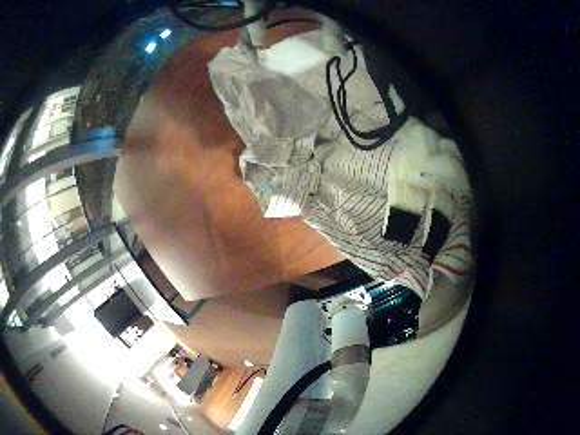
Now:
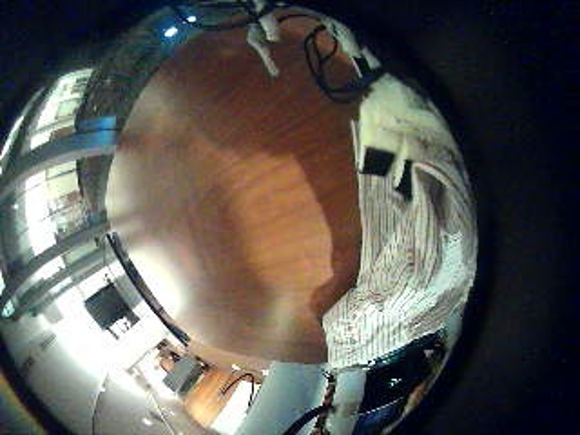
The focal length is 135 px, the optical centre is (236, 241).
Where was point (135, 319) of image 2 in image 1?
[146, 327]
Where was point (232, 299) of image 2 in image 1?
[201, 214]
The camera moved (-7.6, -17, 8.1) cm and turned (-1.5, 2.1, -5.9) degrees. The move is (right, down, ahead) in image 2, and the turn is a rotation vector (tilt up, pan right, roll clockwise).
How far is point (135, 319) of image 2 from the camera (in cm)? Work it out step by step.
Same point in image 1: (146, 327)
Lens distortion: too large to triangulate
Depth by eye ≈ 451.9 cm
